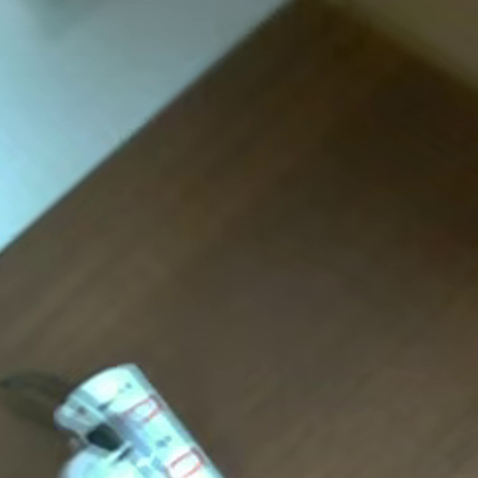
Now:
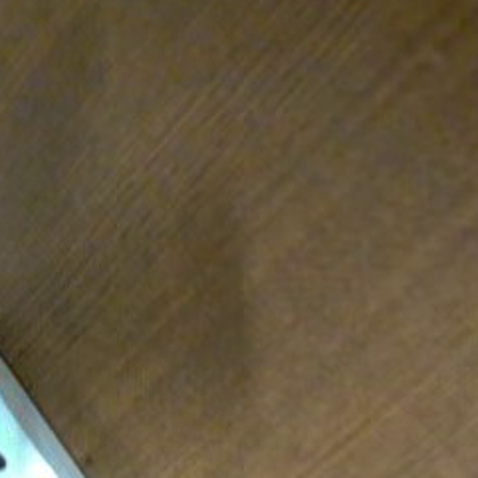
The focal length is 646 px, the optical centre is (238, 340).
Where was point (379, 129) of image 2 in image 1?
[370, 286]
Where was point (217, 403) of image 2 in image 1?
[286, 416]
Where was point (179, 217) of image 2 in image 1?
[267, 324]
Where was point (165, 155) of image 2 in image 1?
[260, 295]
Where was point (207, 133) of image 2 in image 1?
[283, 285]
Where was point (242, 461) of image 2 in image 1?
[300, 445]
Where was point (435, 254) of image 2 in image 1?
[398, 342]
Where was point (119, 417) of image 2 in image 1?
[229, 427]
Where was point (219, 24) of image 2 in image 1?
[290, 237]
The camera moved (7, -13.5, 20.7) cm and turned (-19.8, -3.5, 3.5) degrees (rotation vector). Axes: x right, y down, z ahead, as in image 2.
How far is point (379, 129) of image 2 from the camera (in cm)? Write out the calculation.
Same point in image 1: (370, 286)
Lens distortion: small
With the camera's turn undone = (370, 286) rotated by (19.8, 3.5, -3.5) degrees = (416, 31)
Disparity in y = 31 - 129 = -98 px
Pixels from centre = 31 - 340 = -309 px
Depth = (focal length * move down - pixels from centre * move ahead) / disparity = (646 * (-13.5) - (-309) * 20.7) / (-98) = (-8721 - (-6396.3)) / (-98) = -2324.7 / (-98) = 23.7 cm
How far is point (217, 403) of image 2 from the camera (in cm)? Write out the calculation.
Same point in image 1: (286, 416)
Lens distortion: small
With the camera's turn undone = (286, 416) rotated by (19.8, 3.5, -3.5) degrees = (325, 185)
Disparity in y = 185 - 403 = -218 px
Pixels from centre = 185 - 340 = -155 px
Depth = (focal length * move down - pixels from centre * move ahead) / disparity = (646 * (-13.5) - (-155) * 20.7) / (-218) = (-8721 - (-3208.5)) / (-218) = -5512.5 / (-218) = 25.3 cm
